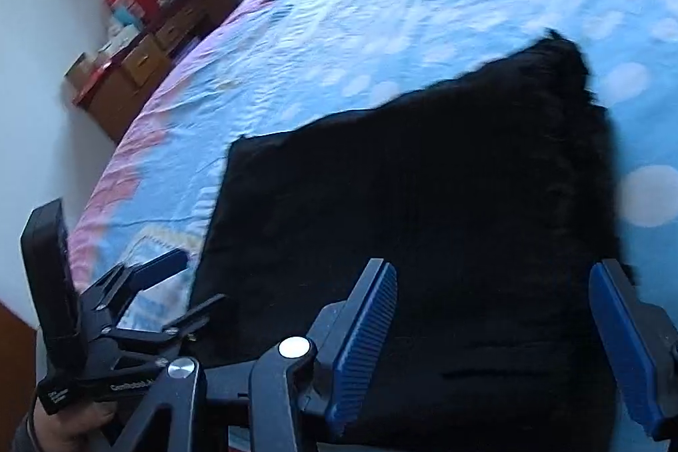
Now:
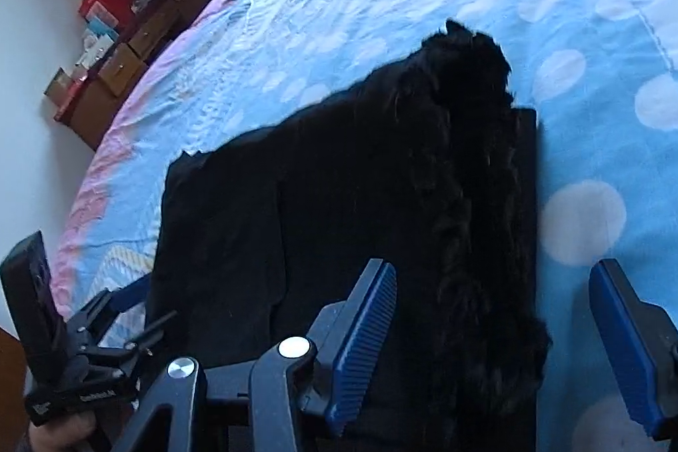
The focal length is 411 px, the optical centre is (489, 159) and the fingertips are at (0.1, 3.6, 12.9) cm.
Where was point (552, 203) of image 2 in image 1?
[626, 181]
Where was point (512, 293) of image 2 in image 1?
[604, 249]
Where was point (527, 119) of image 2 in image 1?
[601, 116]
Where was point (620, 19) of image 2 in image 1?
[674, 41]
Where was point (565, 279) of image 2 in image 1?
[644, 237]
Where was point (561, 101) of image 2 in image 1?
[632, 103]
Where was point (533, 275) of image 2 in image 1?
[615, 237]
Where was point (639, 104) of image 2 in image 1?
out of view
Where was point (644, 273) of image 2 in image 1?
out of view
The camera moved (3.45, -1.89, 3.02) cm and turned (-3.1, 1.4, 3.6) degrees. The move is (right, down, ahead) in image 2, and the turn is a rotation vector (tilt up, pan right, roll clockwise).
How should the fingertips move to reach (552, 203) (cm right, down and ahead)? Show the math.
In image 1: (626, 181)
Lens distortion: too large to triangulate
Depth ≈ 14.2 cm
Right of the camera = (x - centre x) × depth / focal length = (552 - 489) × 14.2 / 411 = 2.2 cm
Down from the camera = (y - centre y) × depth / focal length = (203 - 159) × 14.2 / 411 = 1.5 cm
Offset = (right, down, depth) - fingertips = (2.2, 1.5, 14.2) - (0.1, 3.6, 12.9) = (2.1, -2.1, 1.3) cm
Between the fingers? no
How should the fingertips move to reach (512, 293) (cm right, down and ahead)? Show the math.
In image 1: (604, 249)
Lens distortion: too large to triangulate
Depth ≈ 10.9 cm
Right of the camera = (x - centre x) × depth / focal length = (512 - 489) × 10.9 / 411 = 0.6 cm
Down from the camera = (y - centre y) × depth / focal length = (293 - 159) × 10.9 / 411 = 3.6 cm
Offset = (right, down, depth) - fingertips = (0.6, 3.6, 10.9) - (0.1, 3.6, 12.9) = (0.5, 0.0, -2.0) cm
Between the fingers? yes
